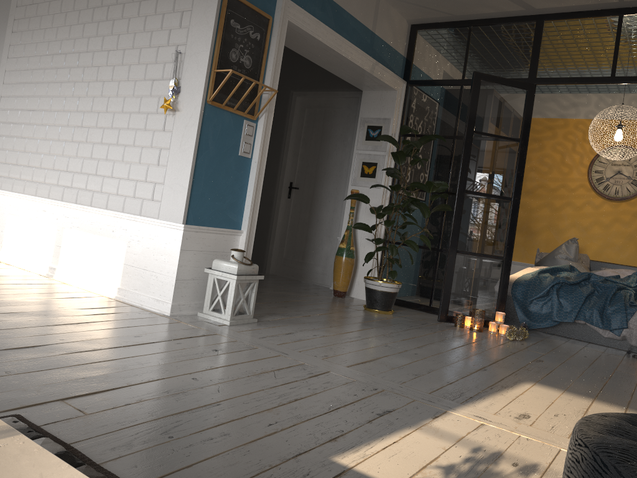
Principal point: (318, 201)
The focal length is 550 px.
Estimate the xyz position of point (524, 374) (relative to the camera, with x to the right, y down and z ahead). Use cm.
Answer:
(128, 107, 342)

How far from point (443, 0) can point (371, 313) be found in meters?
3.02

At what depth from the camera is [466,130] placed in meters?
5.02

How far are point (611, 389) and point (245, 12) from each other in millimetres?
3404

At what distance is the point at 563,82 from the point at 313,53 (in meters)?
2.30

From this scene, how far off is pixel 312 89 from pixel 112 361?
4832mm

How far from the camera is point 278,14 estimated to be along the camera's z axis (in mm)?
4078

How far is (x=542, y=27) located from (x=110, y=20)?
12.6 feet

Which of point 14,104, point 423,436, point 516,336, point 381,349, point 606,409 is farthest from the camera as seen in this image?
point 14,104

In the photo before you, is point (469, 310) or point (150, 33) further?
point (469, 310)

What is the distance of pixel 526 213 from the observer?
766 cm

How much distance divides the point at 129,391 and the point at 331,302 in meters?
3.27

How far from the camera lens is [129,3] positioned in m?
4.13

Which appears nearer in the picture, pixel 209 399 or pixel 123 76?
pixel 209 399

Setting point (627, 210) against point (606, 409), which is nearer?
point (606, 409)

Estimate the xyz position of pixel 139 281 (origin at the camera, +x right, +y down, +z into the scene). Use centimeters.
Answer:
(-122, 54, 376)

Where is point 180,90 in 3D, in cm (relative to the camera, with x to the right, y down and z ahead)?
(-93, -75, 371)

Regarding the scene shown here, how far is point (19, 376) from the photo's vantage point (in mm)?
2083

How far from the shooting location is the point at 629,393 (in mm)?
3323

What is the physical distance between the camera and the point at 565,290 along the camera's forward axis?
529cm

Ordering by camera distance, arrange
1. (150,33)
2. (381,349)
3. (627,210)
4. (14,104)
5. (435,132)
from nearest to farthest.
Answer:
(381,349) → (150,33) → (14,104) → (435,132) → (627,210)

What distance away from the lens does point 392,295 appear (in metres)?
5.00

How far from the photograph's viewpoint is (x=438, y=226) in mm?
5555
